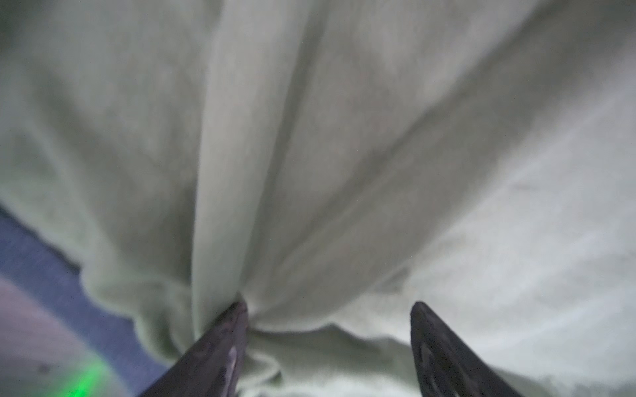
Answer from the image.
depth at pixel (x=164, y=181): 83 millimeters
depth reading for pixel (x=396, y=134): 89 millimeters
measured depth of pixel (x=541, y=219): 95 millimeters
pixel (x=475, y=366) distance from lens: 62 millimeters
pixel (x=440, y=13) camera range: 71 millimeters
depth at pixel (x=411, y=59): 76 millimeters
